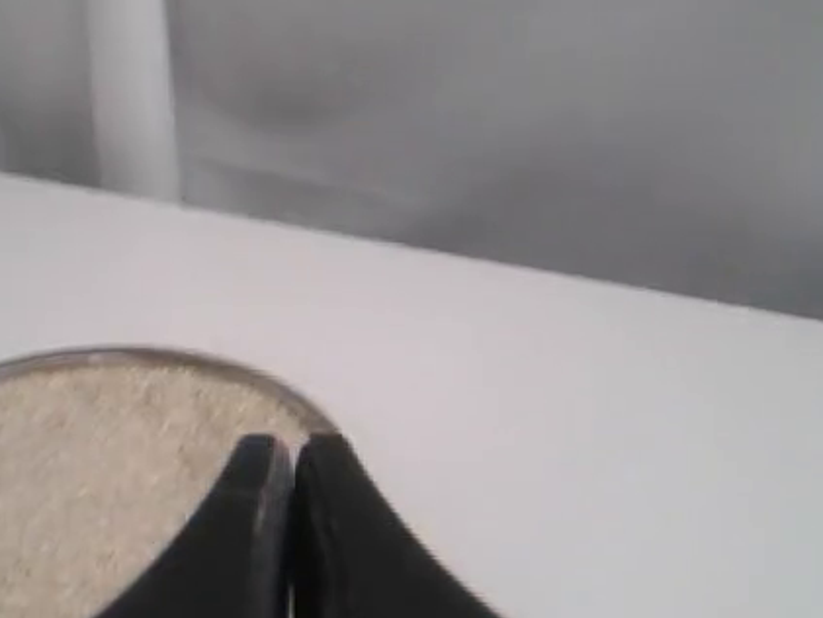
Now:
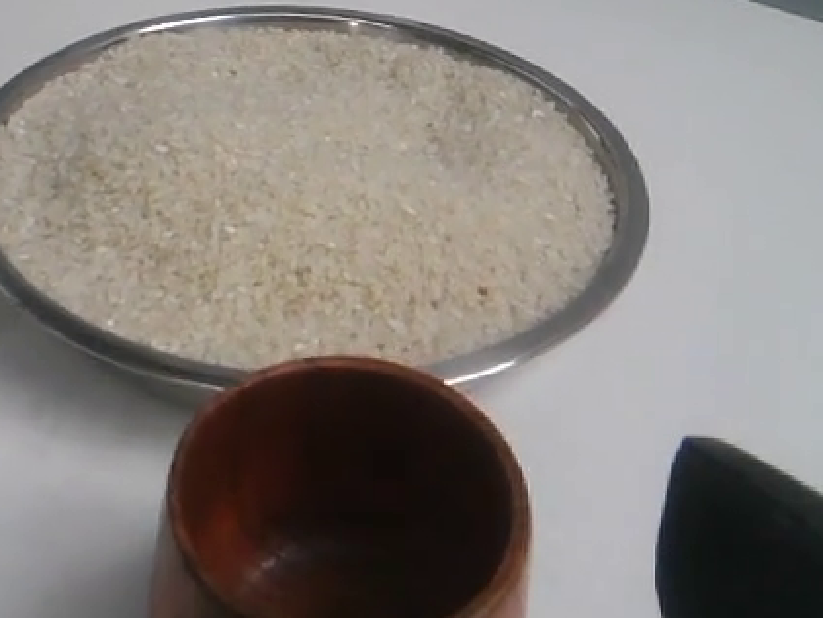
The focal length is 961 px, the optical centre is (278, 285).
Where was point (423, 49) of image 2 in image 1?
[172, 372]
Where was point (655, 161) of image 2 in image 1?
[388, 435]
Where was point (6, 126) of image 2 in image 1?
out of view
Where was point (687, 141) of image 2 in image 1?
[413, 409]
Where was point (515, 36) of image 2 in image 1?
[263, 328]
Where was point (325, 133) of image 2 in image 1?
[80, 486]
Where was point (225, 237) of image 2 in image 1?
out of view
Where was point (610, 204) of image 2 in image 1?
hidden
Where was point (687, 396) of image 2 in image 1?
out of view
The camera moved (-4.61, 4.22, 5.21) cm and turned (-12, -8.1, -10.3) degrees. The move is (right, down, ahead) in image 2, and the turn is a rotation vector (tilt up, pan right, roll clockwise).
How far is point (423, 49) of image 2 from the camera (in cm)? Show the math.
Same point in image 1: (172, 372)
Lens distortion: small
With the camera's turn undone = (172, 372) rotated by (12, 8.1, 10.3) degrees = (312, 163)
Parallax in y = 163 - 49 = 114 px
Pixels from centre = 163 - 285 = -122 px
Depth = (focal length × move down - pixels from centre × move ahead) / parallax = (961 × 4.22 - (-122) × 5.21) / 114 = (4055.42 - (-635.62)) / 114 = 4691.04 / 114 = 41.1 cm
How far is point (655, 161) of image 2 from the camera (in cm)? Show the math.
Same point in image 1: (388, 435)
Lens distortion: small
With the camera's turn undone = (388, 435) rotated by (12, 8.1, 10.3) degrees = (515, 264)
Parallax in x = 515 - 655 = -140 px
Pixels from centre = 515 - 278 = 237 px
Depth = (focal length × move right - pixels from centre × move ahead) / parallax = (961 × (-4.61) - 237 × 5.21) / (-140) = (-4430.21 - 1234.77) / (-140) = -5664.98 / (-140) = 40.5 cm
